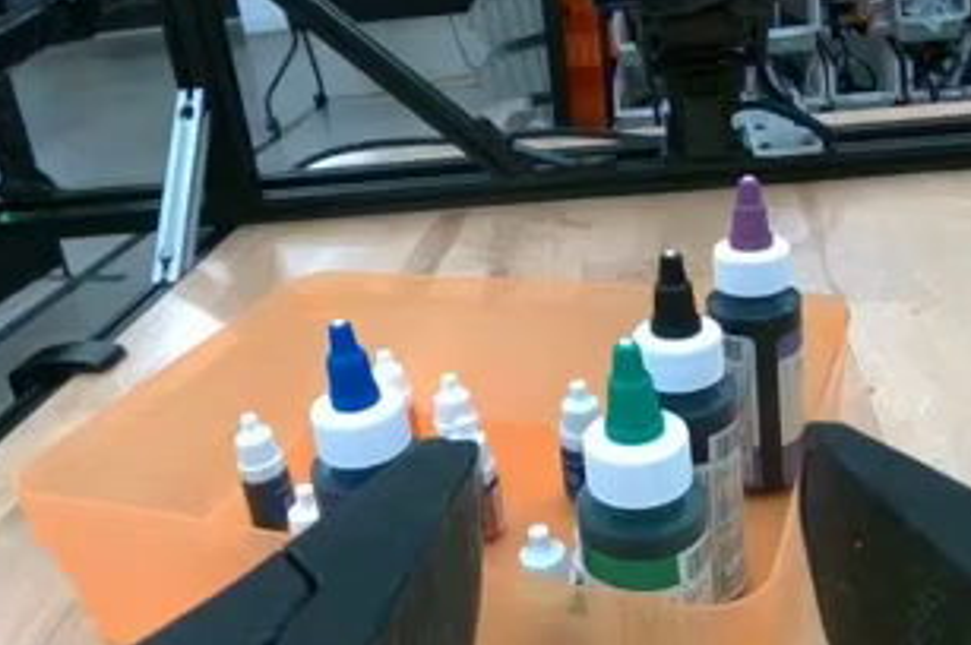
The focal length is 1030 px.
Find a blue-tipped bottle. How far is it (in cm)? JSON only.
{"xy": [362, 428], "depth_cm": 29.5}
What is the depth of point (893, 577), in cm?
8.3
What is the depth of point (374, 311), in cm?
44.7
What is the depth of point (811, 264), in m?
0.593
